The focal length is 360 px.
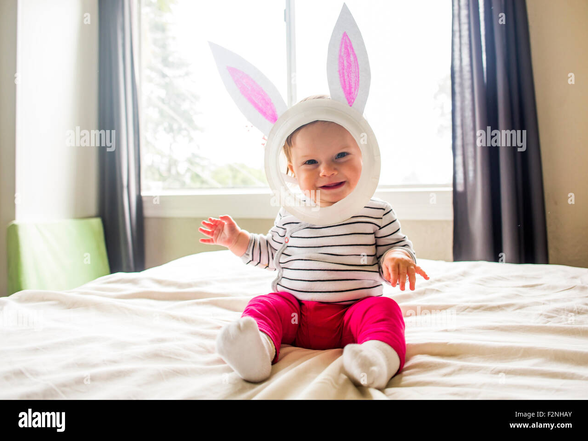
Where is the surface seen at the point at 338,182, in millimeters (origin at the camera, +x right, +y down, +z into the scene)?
(93, -79, 756)

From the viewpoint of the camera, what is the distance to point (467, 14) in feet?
5.39

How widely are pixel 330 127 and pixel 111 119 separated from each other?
6.45ft

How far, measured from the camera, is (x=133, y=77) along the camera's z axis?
2.27m

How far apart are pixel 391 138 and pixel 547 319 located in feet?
4.78

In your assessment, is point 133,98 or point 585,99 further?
point 133,98

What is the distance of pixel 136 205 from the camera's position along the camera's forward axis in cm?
233

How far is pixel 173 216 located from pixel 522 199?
193 centimetres

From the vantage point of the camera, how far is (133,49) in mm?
2269

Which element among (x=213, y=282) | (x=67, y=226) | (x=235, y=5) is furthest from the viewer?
(x=235, y=5)

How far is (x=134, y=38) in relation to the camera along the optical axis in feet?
7.82

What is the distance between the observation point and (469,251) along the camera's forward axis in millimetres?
1646

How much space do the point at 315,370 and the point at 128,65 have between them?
230 centimetres

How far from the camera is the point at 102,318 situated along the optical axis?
0.84 m

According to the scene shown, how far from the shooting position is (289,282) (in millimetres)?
842

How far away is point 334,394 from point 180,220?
6.65 feet

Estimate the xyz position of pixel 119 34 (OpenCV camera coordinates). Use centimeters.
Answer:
(-107, -113, 221)

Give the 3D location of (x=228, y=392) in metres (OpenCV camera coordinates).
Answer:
(-0.09, 0.24, 0.51)

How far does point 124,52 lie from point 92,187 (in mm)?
858

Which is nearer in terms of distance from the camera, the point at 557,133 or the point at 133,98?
the point at 557,133

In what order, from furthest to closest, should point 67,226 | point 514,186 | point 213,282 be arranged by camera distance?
point 67,226 > point 514,186 > point 213,282

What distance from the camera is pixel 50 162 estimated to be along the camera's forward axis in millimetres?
1954

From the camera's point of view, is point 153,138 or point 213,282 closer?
point 213,282
